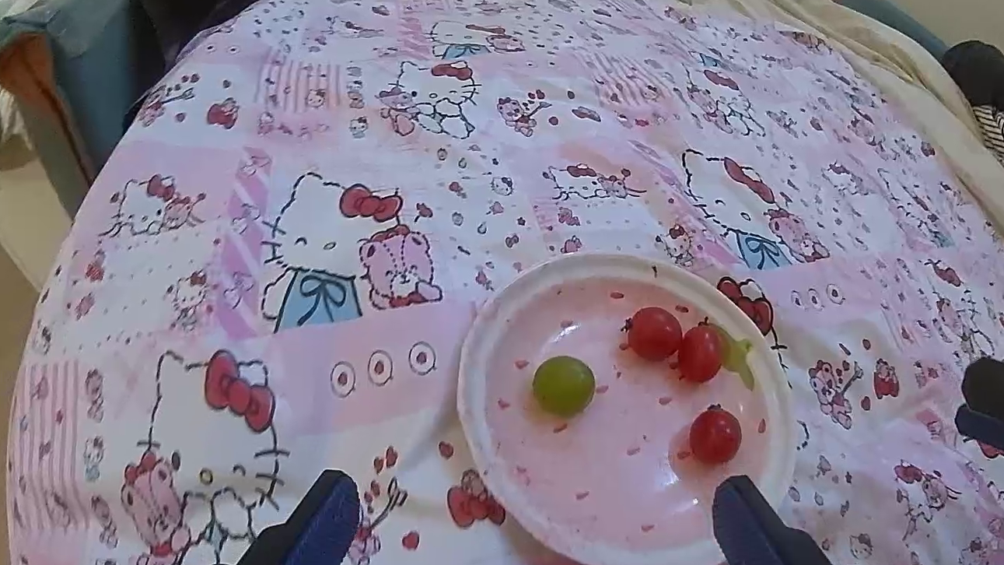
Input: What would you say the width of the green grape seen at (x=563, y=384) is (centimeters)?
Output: 3.3 centimeters
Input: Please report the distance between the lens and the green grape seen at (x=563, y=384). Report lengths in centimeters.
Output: 25.0 centimeters
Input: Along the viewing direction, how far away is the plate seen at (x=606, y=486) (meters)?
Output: 0.248 meters
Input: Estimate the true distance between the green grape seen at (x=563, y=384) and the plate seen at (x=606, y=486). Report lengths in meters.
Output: 0.060 meters
